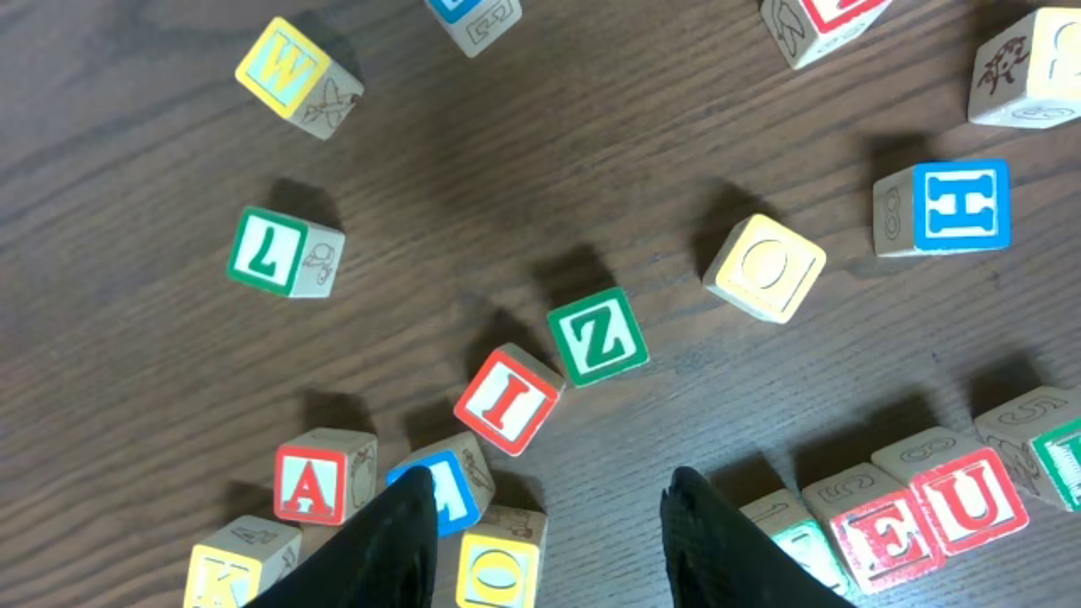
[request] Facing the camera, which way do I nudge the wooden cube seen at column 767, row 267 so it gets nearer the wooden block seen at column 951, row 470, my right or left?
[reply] Left.
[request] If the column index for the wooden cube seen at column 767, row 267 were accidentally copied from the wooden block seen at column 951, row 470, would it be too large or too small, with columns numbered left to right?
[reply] Too large.
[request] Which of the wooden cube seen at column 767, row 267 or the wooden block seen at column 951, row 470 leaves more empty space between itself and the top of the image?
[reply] The wooden block.
